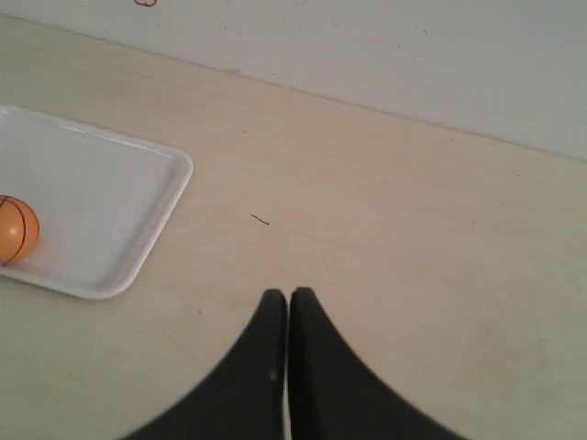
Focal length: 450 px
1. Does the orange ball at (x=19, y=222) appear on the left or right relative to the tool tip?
Left
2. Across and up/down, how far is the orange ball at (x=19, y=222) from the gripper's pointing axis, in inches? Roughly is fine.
Left 9 inches, down 3 inches
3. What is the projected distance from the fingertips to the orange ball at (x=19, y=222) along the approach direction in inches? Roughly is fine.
Approximately 11 inches
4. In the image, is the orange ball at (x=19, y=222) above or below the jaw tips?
Above
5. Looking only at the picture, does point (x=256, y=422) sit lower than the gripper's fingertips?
Yes
